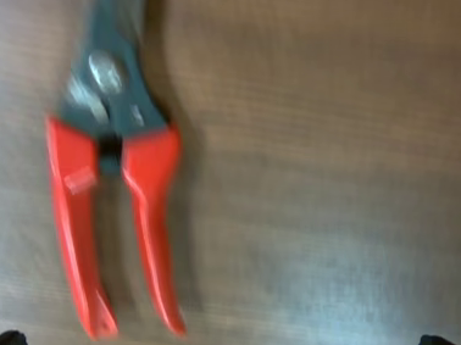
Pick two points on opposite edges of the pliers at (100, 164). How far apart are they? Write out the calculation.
True size: about 4.8 cm
Edge pixels: (51, 166), (177, 161)
Size in pixels = sqrt((177 - 51)^2 + (166 - 161)^2) = 126 px
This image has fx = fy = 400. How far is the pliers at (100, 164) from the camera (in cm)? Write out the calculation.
Depth = focal length * true size / size in pixels = 400 * 4.8 / 126 = 15.2 cm
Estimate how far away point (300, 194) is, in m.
0.177
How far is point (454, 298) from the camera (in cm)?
20.0
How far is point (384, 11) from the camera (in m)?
0.154
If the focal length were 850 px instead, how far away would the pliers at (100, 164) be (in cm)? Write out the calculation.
Depth = focal length * true size / size in pixels = 850 * 4.8 / 126 = 32.4 cm
